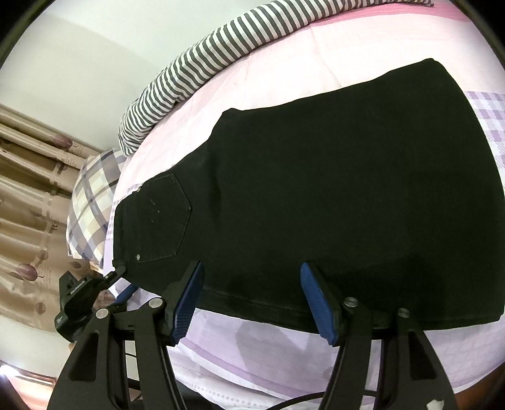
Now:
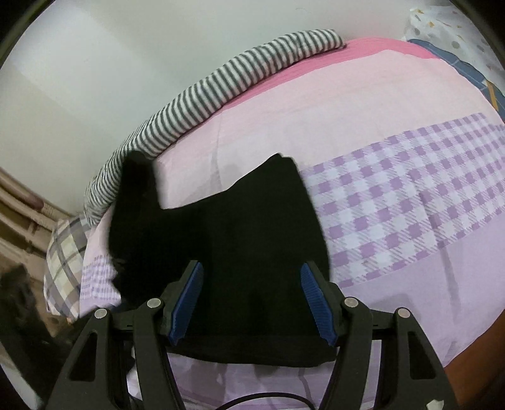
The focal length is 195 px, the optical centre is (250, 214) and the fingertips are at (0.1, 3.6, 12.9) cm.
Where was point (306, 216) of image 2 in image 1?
[471, 137]
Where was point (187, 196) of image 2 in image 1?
[280, 97]
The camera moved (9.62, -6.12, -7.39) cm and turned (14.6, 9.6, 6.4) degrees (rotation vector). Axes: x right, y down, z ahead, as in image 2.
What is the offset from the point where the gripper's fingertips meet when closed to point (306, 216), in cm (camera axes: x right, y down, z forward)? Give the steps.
Match in image 1: (471, 137)
Lens distortion: too large to triangulate
Depth by eye ~ 18.5 cm
Right of the camera ~ 5.5 cm
Down from the camera ~ 0.2 cm
Offset = (right, down, depth) - fingertips = (5.5, 0.2, 18.5) - (0.1, 3.6, 12.9) = (5.4, -3.4, 5.6) cm
If I closed now, would that point be between the fingertips? no
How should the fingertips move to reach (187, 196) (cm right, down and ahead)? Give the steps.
Match in image 1: (280, 97)
Lens distortion: too large to triangulate
Depth by eye ~ 32.0 cm
Right of the camera ~ -10.9 cm
Down from the camera ~ -3.1 cm
Offset = (right, down, depth) - fingertips = (-10.9, -3.1, 32.0) - (0.1, 3.6, 12.9) = (-11.0, -6.7, 19.1) cm
If I closed now, would that point be between the fingertips? no
